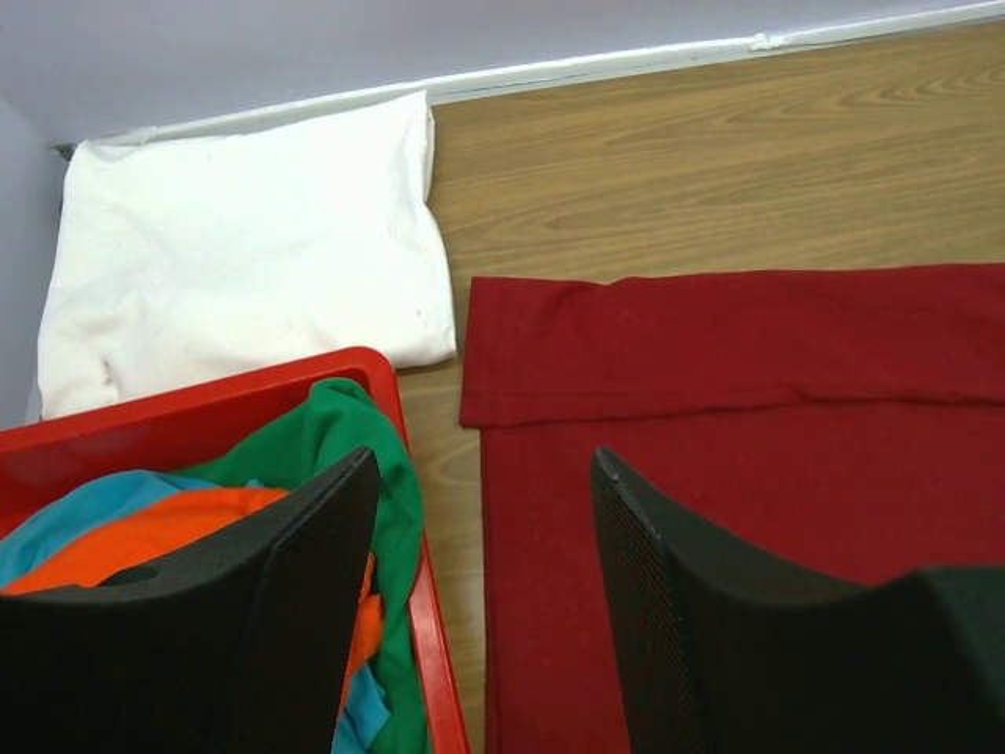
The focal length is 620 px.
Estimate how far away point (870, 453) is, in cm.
36.5
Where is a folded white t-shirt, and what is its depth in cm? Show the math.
Position in the image: (252, 252)
Edges: (51, 281), (436, 226)
Size in the image = sqrt((436 - 51)**2 + (281 - 226)**2) = 389 px
Real size ~ 26.1 cm
Distance = focal length * real size / size in the image = 620 * 26.1 / 389 = 41.6 cm
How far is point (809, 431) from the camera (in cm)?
37.3
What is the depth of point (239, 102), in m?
0.520
